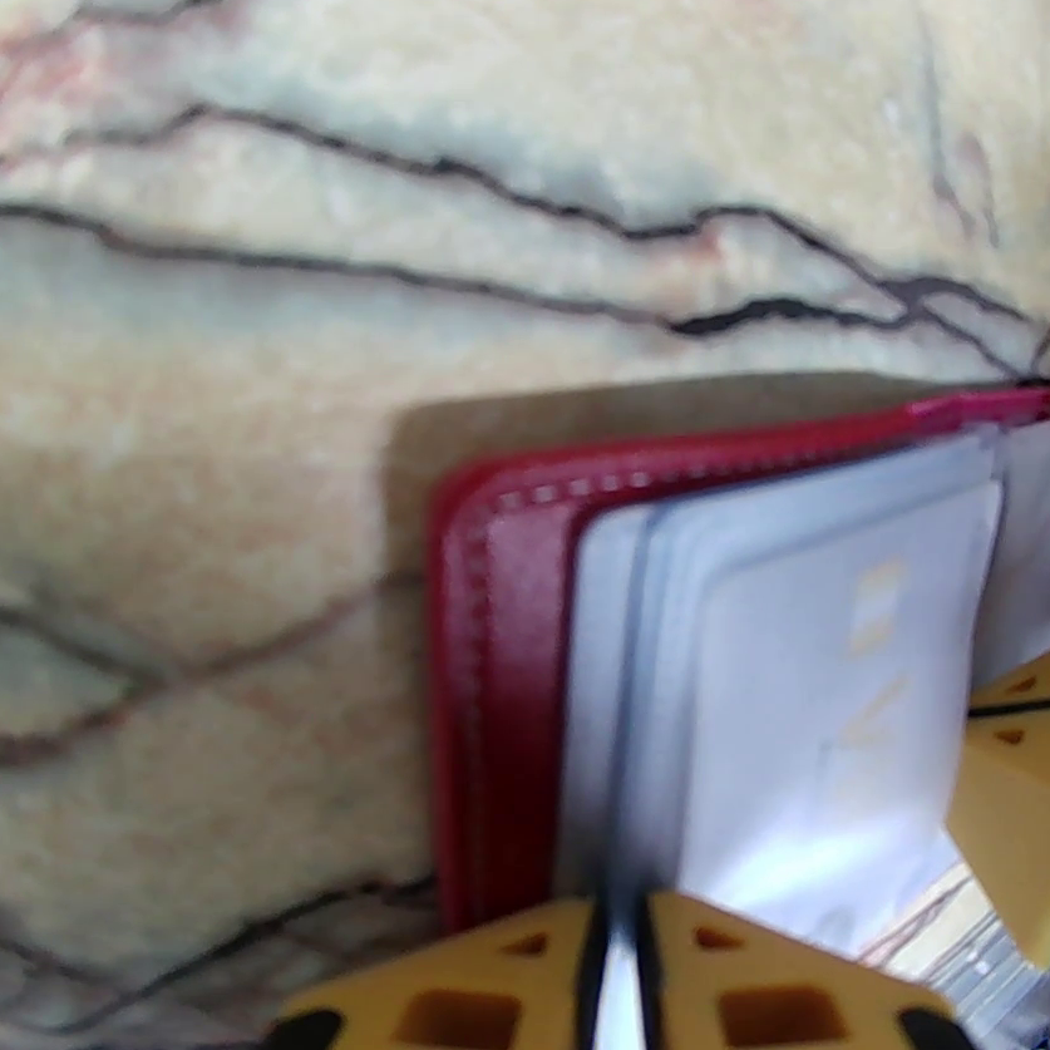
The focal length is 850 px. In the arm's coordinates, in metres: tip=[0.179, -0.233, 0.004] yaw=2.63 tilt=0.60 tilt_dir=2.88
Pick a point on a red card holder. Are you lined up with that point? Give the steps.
Red card holder: pixel (508, 522)
Spot straight below the gripper: (570, 888)
Error right in the image ~ -0.009 m
Error up in the image ~ 0.051 m
Image right, in the arm's axes = (cos(yaw), sin(yaw)) = (cos(2.63), sin(2.63)) = (-0.872, 0.490)
Image up, in the arm's axes = (-sin(yaw), cos(yaw)) = (-0.490, -0.872)
Move = error right * image right + error up * image up = -0.009 * (-0.872, 0.490) + 0.051 * (-0.490, -0.872) = (-0.017, -0.049) m
New position = tip + move = (0.179, -0.233) + (-0.017, -0.049) = (0.162, -0.282) m
Length of the move = sqrt((-0.017)**2 + (-0.049)**2) = 0.052 m
Lined up (within 0.02 m)? 0.052 >= 0.02, so no
